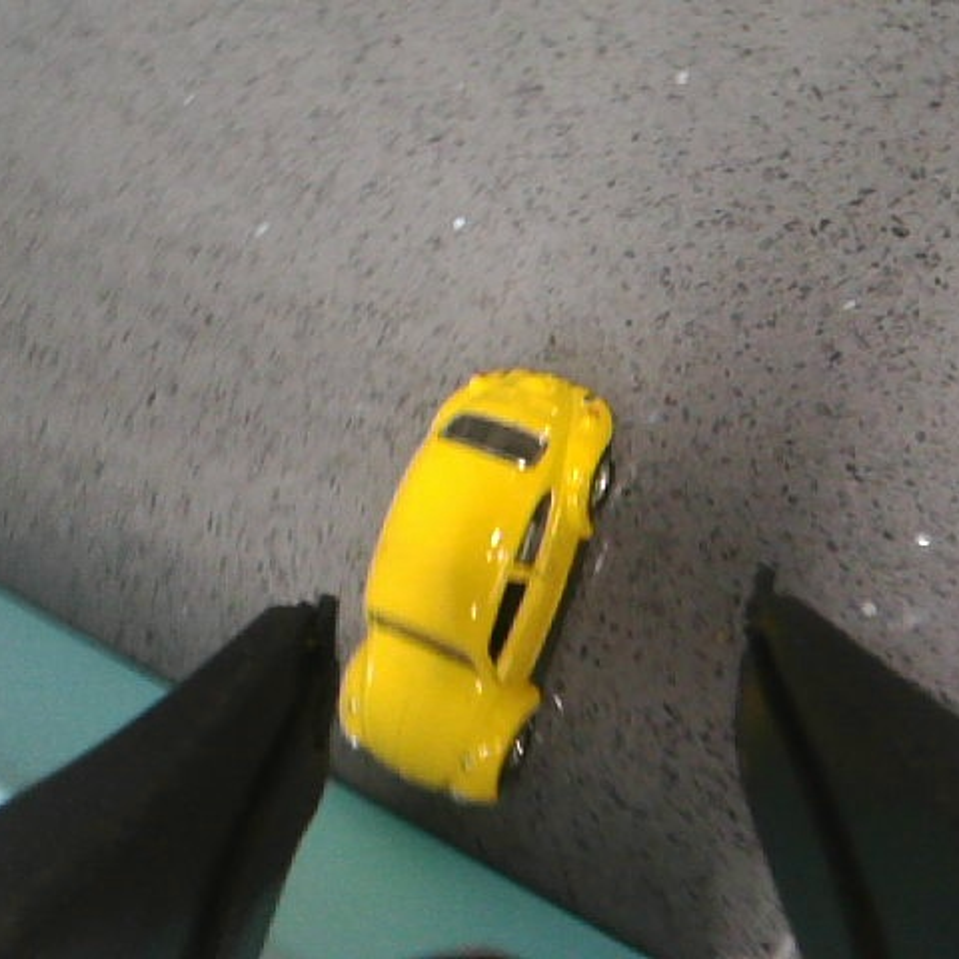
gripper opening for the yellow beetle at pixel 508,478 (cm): 4.7
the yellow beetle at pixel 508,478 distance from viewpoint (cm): 23.2
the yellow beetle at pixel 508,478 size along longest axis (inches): 4.2
